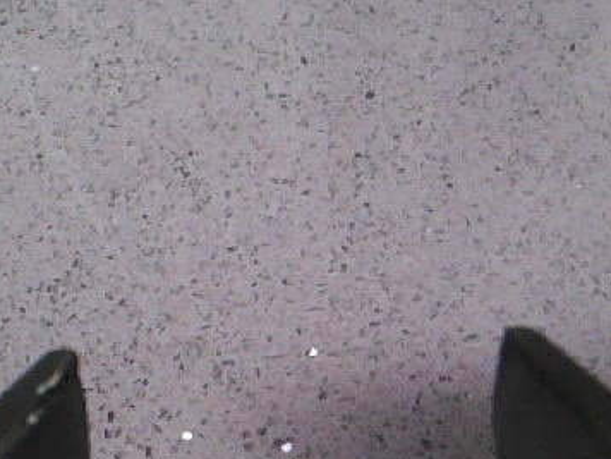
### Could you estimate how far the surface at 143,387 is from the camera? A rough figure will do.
24 centimeters

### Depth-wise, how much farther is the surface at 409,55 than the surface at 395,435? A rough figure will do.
5 centimeters

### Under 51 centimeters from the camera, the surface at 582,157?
yep

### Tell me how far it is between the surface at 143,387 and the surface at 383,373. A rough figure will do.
7 centimeters

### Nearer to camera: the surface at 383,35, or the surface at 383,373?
the surface at 383,373

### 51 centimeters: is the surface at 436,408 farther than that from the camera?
nope

